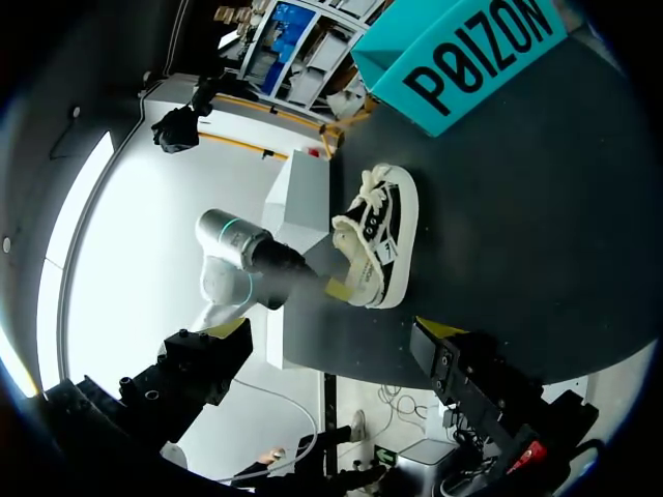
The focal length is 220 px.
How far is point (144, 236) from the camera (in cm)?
128.7
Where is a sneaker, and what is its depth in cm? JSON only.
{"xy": [374, 233], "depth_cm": 32.8}
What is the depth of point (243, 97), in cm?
168.7
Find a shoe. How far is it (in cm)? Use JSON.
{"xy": [357, 427], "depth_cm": 120.9}
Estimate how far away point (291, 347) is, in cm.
72.9
